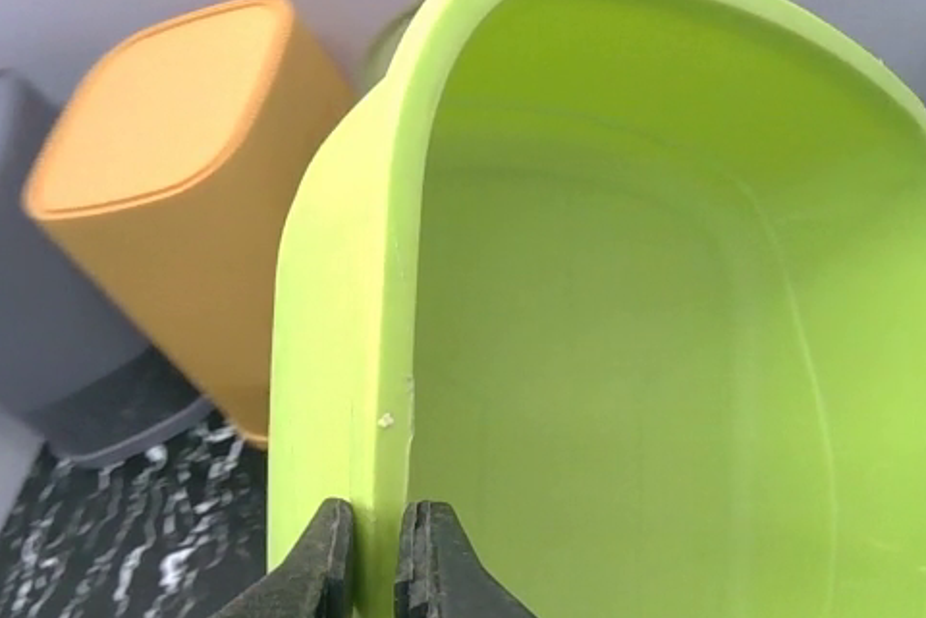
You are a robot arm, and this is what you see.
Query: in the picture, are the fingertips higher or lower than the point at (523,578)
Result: Higher.
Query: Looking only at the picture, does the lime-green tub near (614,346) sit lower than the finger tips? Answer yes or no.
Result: No.
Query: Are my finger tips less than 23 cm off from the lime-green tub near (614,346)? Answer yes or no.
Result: Yes.
